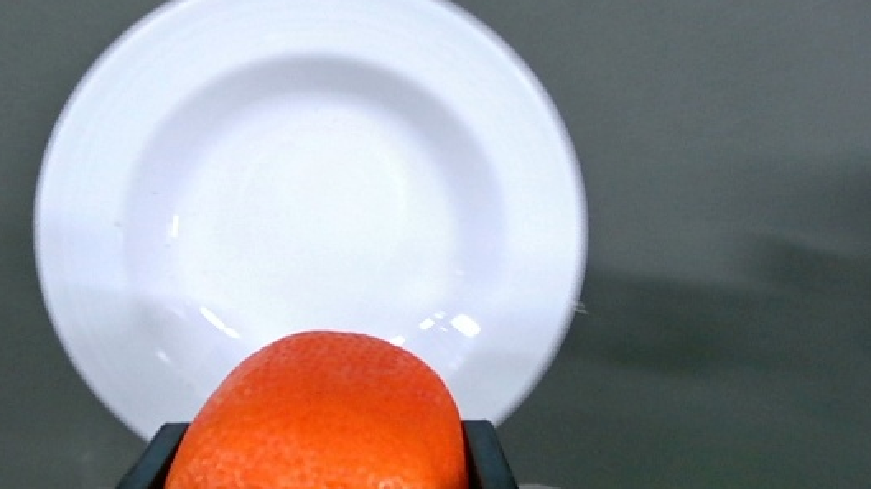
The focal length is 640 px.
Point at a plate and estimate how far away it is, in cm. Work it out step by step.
Pixel: (310, 147)
Opposite edges: (35, 209), (579, 186)
Apparent size = √((579 - 35)² + (209 - 186)²) = 544 px
True size ≈ 23.8 cm
Distance from the camera = focal length × true size / apparent size = 640 × 23.8 / 544 = 28.0 cm
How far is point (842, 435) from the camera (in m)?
0.34
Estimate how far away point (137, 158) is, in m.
0.28
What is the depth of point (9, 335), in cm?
30.3
